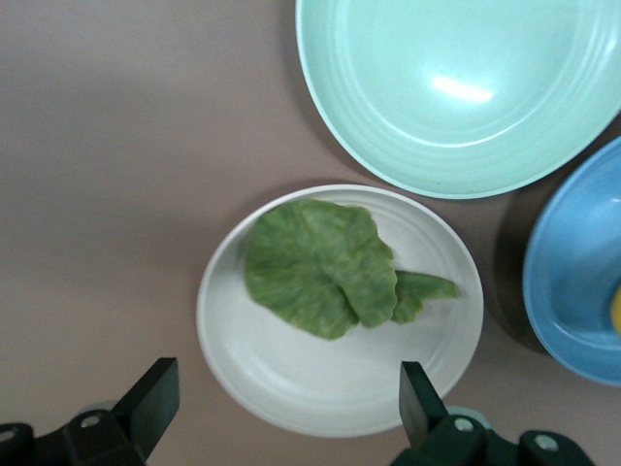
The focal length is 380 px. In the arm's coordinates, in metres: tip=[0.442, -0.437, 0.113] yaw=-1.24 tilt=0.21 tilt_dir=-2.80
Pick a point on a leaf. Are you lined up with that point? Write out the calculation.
Leaf: pixel (317, 267)
Spot straight below the gripper: (297, 282)
Offset right in the picture ~ 0.015 m
Offset up in the picture ~ 0.012 m
Picture right, in the arm's axes = (cos(yaw), sin(yaw)) = (cos(-1.24), sin(-1.24)) = (0.325, -0.946)
Picture up, in the arm's axes = (-sin(yaw), cos(yaw)) = (0.946, 0.325)
Move = offset right * picture right + offset up * picture up = 0.015 * (0.325, -0.946) + 0.012 * (0.946, 0.325) = (0.016, -0.010) m
New position = tip + move = (0.442, -0.437) + (0.016, -0.010) = (0.458, -0.447) m
Distance to move = sqrt(0.016**2 + (-0.010)**2) = 0.019 m
Lined up (within 0.02 m)? 0.019 < 0.02, so yes
